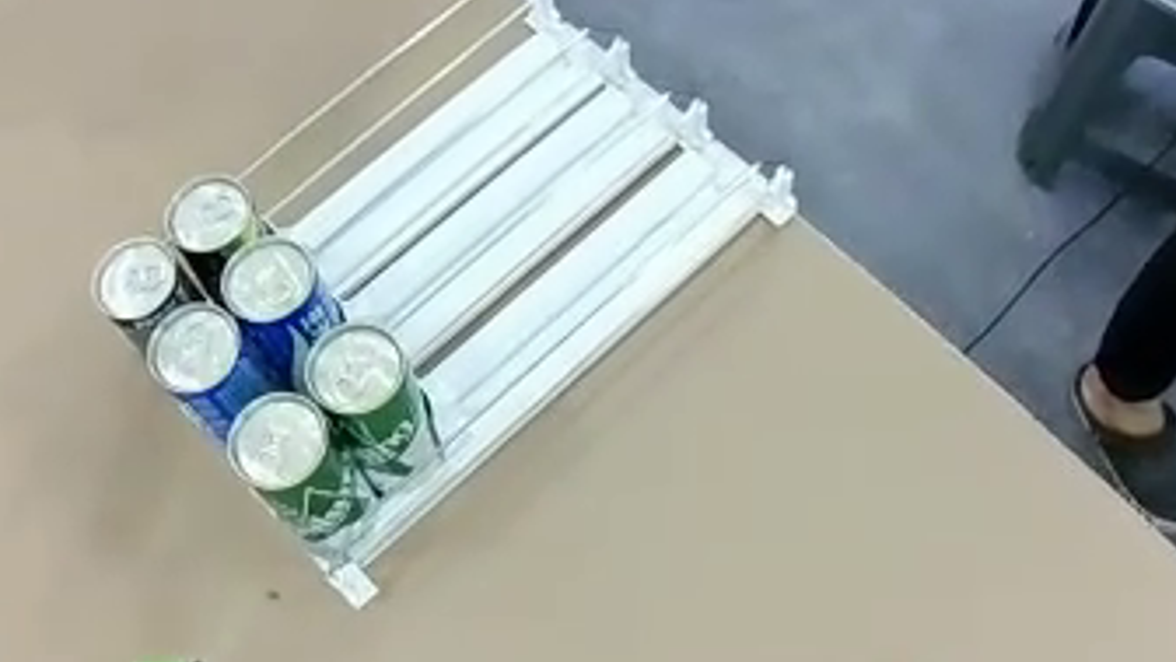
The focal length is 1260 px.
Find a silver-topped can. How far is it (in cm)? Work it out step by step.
Pixel: (285, 450)
Opposite edges: (266, 501), (333, 434)
Span in pixels = √((333 - 266)² + (501 - 434)²) = 95 px
Actual span ≈ 4.9 cm
Distance = focal length × actual span / span in pixels = 1260 × 4.9 / 95 = 65.0 cm
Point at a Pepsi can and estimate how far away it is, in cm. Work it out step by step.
Pixel: (197, 355)
Opposite edges: (175, 395), (240, 330)
Span in pixels = √((240 - 175)² + (395 - 330)²) = 92 px
Actual span ≈ 4.8 cm
Distance = focal length × actual span / span in pixels = 1260 × 4.8 / 92 = 65.7 cm
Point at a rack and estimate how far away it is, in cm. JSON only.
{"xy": [533, 222], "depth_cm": 81.9}
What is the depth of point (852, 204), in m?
1.811
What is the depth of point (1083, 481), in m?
0.719
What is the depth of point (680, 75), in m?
1.922
